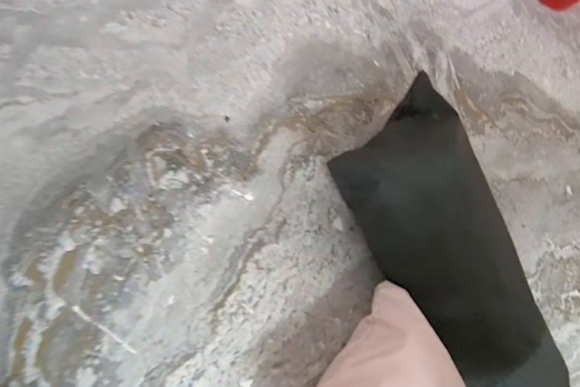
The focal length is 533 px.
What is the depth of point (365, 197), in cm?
22.8
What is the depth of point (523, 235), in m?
0.327
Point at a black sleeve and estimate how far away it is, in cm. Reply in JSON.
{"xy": [435, 237], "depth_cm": 23.1}
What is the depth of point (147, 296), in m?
0.193
